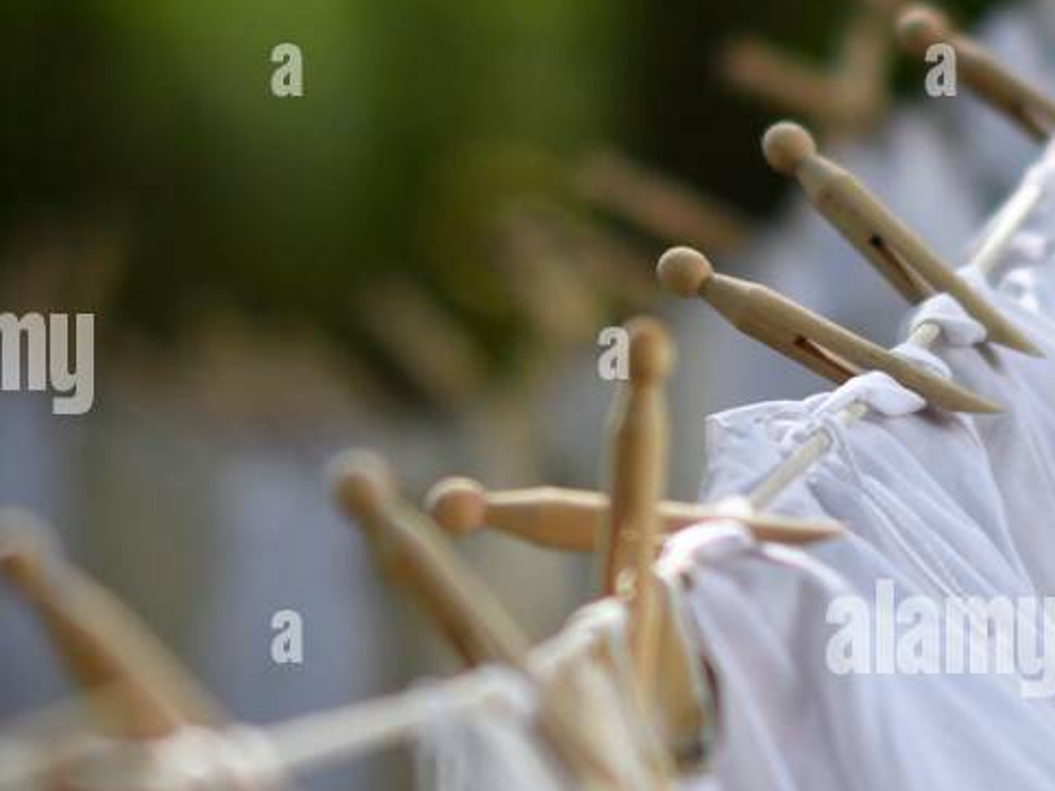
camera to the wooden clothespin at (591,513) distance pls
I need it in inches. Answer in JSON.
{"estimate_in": 43.0}
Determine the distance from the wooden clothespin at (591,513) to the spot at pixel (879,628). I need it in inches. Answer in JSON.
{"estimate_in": 3.2}
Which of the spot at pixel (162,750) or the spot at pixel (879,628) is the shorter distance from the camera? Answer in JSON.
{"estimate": "spot at pixel (162,750)"}
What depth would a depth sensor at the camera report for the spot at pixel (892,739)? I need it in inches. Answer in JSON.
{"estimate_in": 41.7}
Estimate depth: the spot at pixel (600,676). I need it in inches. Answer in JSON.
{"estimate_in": 39.4}
